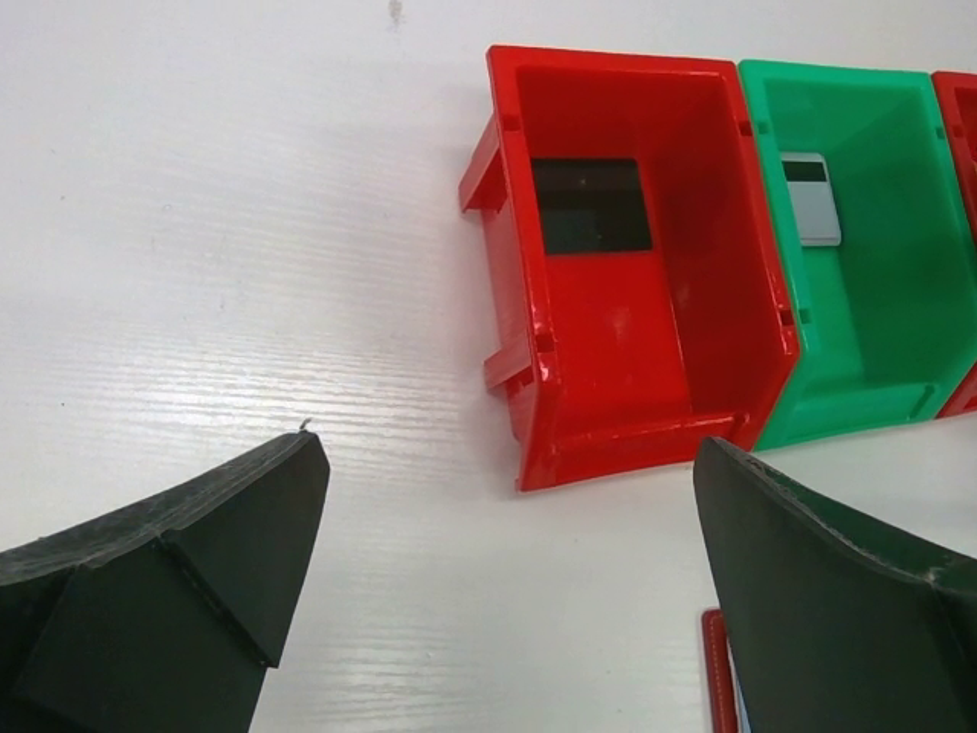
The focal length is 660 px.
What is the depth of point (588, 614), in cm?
31.4
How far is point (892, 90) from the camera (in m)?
0.34
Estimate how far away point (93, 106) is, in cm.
28.8
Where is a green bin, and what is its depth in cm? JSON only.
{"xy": [887, 329], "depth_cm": 37.0}
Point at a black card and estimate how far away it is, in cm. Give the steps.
Position in the image: (593, 206)
Endpoints: (589, 159), (593, 252)
Apparent size = √((593 − 589)² + (252 − 159)²) = 93 px
True size ≈ 5.2 cm
Distance from the camera = focal length × true size ÷ apparent size = 660 × 5.2 ÷ 93 = 36.9 cm
